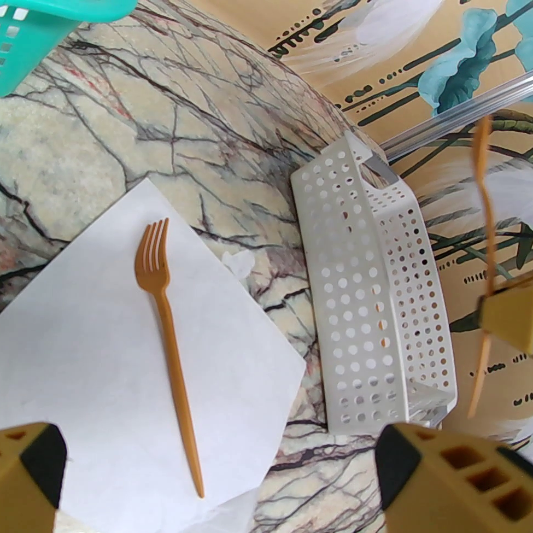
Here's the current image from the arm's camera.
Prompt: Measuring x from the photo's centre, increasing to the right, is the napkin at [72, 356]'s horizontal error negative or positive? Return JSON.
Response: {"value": "negative"}

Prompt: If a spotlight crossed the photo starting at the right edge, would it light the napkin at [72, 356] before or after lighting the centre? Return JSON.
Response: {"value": "after"}

